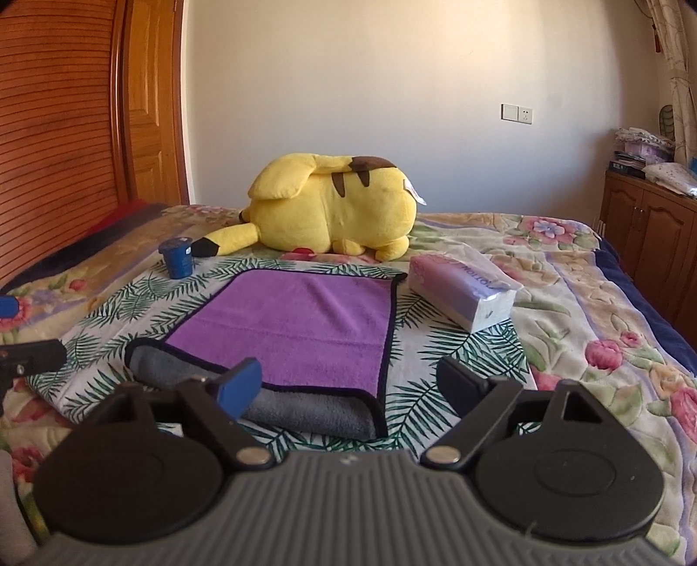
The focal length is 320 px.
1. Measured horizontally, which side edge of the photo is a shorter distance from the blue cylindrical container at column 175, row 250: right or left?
left
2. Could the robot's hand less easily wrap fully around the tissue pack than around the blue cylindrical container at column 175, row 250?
yes
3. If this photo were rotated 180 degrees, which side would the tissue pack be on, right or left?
left
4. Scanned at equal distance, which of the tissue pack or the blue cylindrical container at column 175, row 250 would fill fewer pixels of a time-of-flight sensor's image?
the blue cylindrical container
